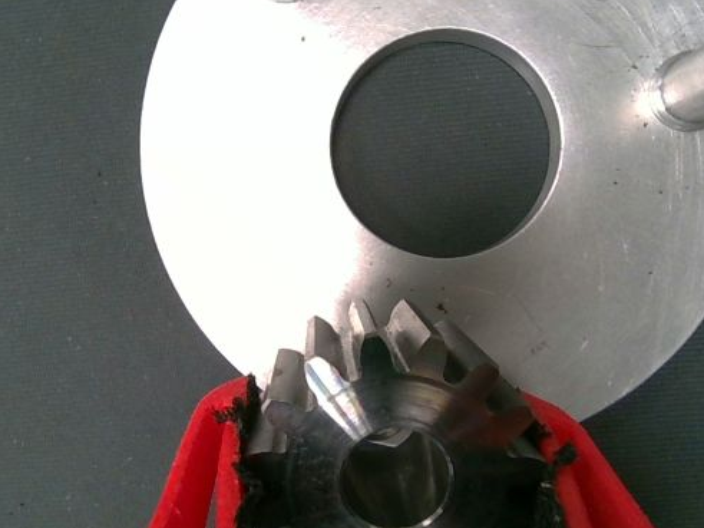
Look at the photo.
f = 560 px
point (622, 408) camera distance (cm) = 12.9
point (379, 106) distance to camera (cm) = 12.5
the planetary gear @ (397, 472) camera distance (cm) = 7.8
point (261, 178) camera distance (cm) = 12.0
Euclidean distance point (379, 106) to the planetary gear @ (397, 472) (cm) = 8.0
